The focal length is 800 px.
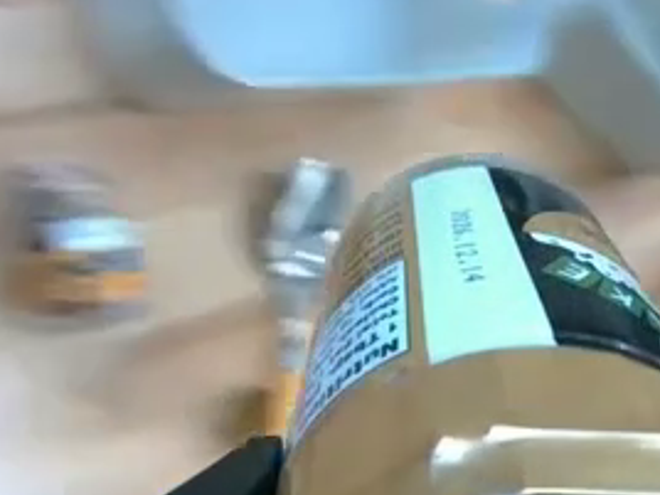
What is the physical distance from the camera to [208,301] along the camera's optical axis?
0.356m

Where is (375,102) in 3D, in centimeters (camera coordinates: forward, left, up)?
(42.5, -2.5, 7.5)

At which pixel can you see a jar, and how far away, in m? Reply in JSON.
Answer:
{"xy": [496, 370], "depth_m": 0.076}

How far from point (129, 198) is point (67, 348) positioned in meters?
0.065

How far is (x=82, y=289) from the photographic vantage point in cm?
28.2

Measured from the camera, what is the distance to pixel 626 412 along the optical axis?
69 mm

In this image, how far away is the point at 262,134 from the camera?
38.1 centimetres

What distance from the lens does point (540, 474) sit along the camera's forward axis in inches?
2.42

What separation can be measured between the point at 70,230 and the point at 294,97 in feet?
0.474

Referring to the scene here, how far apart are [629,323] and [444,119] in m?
0.380

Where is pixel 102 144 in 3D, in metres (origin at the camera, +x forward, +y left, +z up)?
(0.335, 0.089, 0.040)

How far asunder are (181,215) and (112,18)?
0.082 m

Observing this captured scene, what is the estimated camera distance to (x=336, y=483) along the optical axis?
0.235 ft

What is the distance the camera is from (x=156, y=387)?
0.338 metres

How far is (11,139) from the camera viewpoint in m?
0.314

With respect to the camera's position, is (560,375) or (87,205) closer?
(560,375)

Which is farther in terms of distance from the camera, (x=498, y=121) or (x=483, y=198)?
(x=498, y=121)

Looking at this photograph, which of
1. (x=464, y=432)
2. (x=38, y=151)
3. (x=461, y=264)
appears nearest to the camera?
(x=464, y=432)
